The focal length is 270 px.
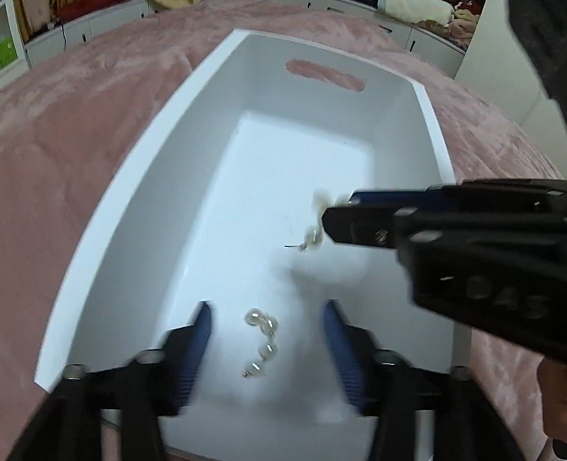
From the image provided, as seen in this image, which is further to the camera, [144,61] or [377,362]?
[144,61]

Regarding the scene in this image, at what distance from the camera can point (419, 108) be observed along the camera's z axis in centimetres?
18.1

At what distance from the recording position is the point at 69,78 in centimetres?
36.4

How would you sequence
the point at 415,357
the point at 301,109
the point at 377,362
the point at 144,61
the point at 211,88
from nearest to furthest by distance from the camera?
1. the point at 377,362
2. the point at 415,357
3. the point at 211,88
4. the point at 301,109
5. the point at 144,61

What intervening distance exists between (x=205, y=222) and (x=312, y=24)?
0.515 meters

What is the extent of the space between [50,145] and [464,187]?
371 millimetres

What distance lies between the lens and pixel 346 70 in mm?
211

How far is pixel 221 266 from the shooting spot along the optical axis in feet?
0.628

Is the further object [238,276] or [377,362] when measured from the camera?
[238,276]

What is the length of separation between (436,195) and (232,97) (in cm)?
18.5

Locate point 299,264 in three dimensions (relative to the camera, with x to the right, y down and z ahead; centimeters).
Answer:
(1.2, 2.6, 20.3)

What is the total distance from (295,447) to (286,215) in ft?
0.597

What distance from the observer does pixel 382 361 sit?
7.6 centimetres

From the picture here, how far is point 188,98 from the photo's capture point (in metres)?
0.131

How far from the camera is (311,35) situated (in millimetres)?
421

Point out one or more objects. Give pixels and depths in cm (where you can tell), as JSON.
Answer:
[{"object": "white bin", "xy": [109, 219], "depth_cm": 9.0}, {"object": "pink bedspread", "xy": [25, 224]}]

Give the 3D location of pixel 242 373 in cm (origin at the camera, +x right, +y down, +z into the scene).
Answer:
(-2.7, 9.6, 15.9)

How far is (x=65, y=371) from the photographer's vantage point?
0.057m
